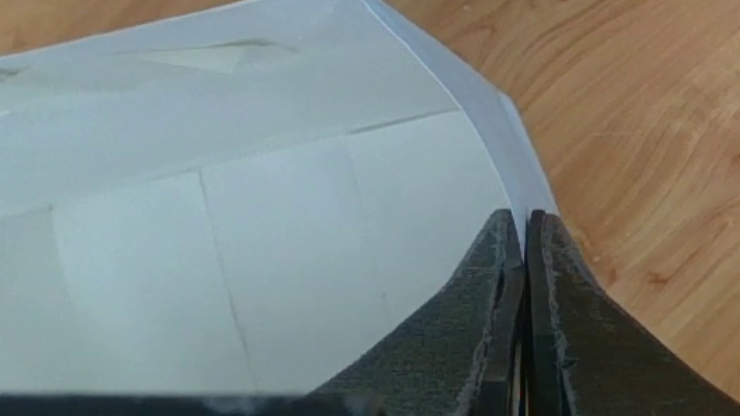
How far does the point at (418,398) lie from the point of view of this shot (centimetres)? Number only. 7.8
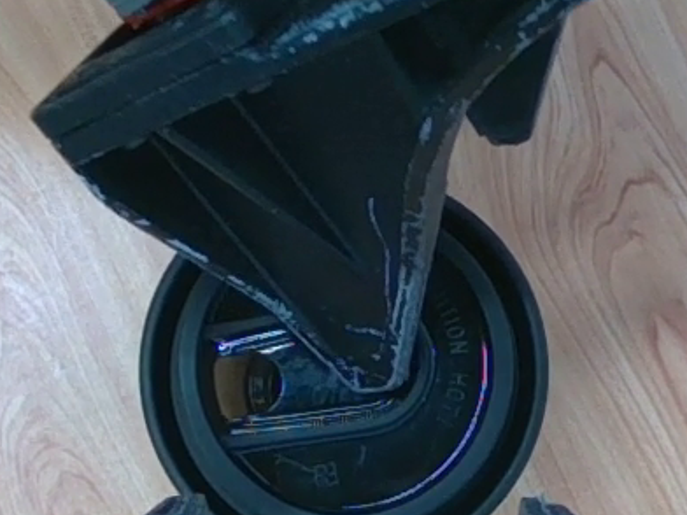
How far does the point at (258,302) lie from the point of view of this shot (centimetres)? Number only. 21.5
